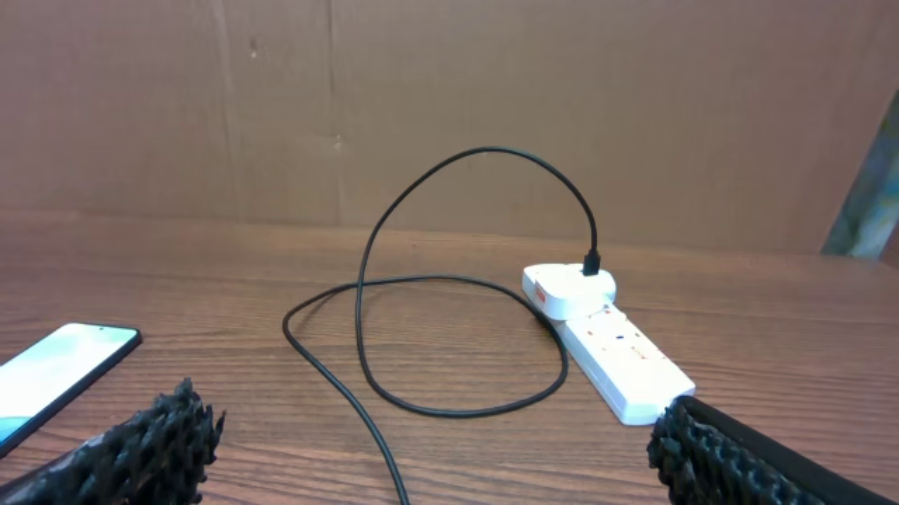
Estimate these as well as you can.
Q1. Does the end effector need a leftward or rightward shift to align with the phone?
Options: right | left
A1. left

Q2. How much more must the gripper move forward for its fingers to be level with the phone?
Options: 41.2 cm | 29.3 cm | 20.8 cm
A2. 20.8 cm

